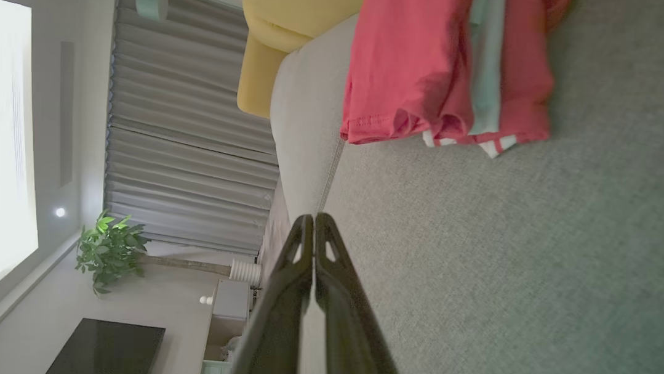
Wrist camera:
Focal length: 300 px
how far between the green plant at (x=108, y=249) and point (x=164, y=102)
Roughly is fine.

6 ft

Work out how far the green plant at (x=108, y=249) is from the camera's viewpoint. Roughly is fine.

9 ft

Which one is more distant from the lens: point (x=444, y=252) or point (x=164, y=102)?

point (x=164, y=102)

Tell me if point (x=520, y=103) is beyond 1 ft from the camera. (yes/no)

no

